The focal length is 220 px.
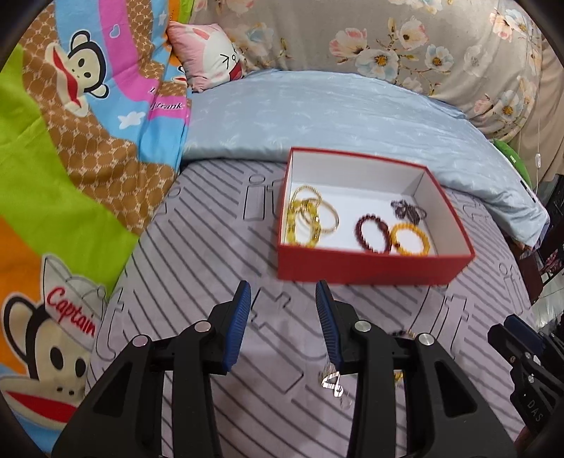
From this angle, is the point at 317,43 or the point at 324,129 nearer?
the point at 324,129

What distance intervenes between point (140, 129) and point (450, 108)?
1.333 metres

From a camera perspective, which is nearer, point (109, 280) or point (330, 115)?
point (109, 280)

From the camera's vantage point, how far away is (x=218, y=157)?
37.9 cm

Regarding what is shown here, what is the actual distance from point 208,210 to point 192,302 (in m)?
0.139

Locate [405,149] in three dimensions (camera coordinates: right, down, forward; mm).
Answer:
(259, -167, 383)

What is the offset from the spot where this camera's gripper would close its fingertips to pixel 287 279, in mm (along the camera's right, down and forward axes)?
(6, 20, 98)

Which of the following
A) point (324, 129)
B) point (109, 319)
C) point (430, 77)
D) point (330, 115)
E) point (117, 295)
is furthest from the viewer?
point (430, 77)

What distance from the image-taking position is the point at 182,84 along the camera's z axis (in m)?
0.504

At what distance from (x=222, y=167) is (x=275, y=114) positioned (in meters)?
0.206

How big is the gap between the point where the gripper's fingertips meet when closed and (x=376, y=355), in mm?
79

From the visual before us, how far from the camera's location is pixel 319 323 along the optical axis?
19.9 cm

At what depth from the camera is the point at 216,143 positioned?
1.202ft

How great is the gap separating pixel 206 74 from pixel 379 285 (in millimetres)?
867

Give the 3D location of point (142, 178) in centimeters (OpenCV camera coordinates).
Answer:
(-26.4, -9.6, 34.2)

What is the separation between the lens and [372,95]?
69.7 cm

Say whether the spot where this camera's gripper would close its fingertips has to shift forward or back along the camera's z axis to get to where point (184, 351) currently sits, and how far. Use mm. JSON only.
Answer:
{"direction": "back", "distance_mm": 71}

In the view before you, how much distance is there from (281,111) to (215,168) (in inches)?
9.42

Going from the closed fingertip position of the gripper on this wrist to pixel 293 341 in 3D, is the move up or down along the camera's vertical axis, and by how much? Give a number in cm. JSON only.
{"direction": "down", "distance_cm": 7.2}

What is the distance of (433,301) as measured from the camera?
206mm

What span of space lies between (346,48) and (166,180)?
3.256ft

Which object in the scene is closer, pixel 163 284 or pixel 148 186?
pixel 163 284

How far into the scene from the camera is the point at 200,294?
0.215 m

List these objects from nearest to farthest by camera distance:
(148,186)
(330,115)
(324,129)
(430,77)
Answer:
(148,186), (324,129), (330,115), (430,77)

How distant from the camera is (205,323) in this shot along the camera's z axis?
75mm

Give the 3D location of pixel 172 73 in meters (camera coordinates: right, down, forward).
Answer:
(-0.372, -0.527, 0.522)

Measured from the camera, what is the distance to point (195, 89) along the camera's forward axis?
25.35 inches
